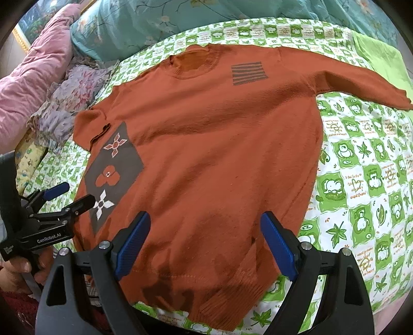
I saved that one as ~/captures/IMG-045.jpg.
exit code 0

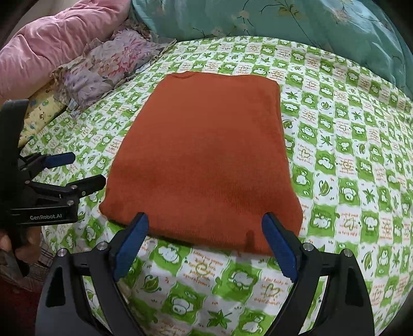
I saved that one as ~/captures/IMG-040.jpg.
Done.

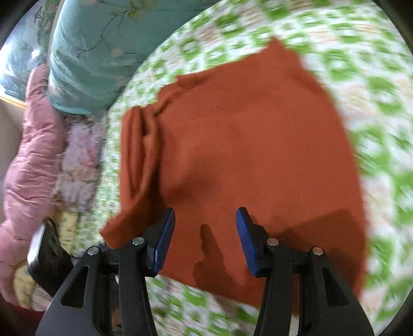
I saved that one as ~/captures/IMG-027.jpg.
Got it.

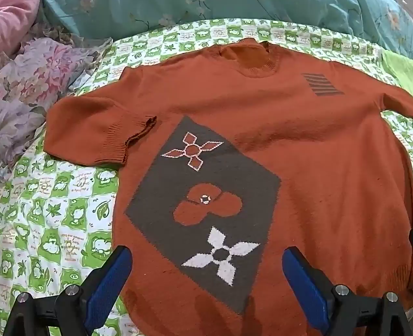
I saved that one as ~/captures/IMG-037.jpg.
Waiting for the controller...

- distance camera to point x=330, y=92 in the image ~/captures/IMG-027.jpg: 0.105 m
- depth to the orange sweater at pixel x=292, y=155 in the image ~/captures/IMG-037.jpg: 0.244 m
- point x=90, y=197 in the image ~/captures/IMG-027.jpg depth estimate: 0.512 m
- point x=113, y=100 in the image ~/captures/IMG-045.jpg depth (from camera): 0.378 m
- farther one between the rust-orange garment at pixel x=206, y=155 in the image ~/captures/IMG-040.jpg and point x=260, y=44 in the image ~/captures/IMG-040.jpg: Point x=260, y=44 in the image ~/captures/IMG-040.jpg
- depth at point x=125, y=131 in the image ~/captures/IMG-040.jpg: 0.289 m
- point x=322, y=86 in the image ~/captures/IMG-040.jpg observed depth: 0.248 m
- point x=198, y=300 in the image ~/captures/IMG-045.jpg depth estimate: 0.133 m
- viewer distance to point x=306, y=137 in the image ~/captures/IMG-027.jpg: 0.114 m
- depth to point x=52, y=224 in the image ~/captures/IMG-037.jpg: 0.198 m
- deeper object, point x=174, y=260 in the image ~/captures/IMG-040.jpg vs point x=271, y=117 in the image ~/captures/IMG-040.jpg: Point x=271, y=117 in the image ~/captures/IMG-040.jpg
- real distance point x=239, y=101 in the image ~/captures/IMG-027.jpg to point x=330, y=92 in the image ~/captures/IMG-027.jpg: 0.104 m
